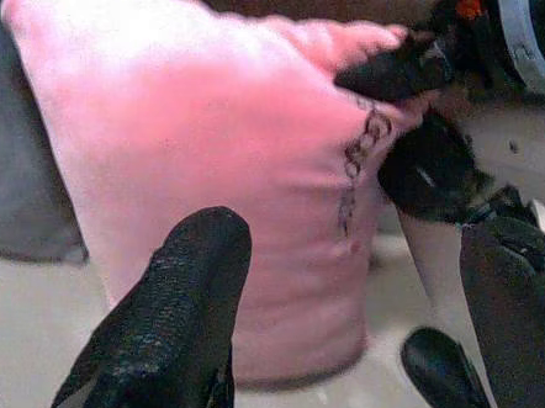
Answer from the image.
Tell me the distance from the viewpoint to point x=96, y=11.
About 0.306 m.
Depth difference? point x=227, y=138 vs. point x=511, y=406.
Close to 0.231 m.
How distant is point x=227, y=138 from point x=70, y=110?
Estimated: 0.101 m.
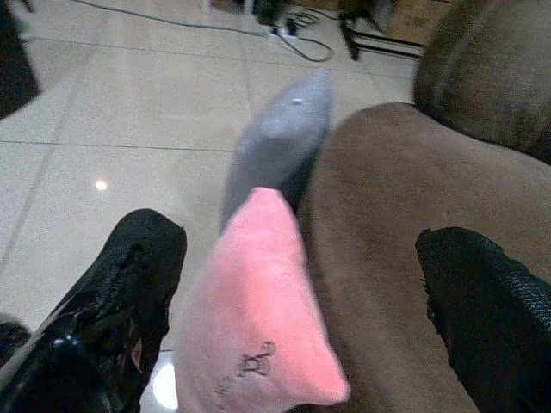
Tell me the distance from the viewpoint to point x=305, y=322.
About 0.342 m.
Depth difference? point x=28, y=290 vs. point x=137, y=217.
Close to 0.586 m.
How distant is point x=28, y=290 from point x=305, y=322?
Estimated: 0.619 m.
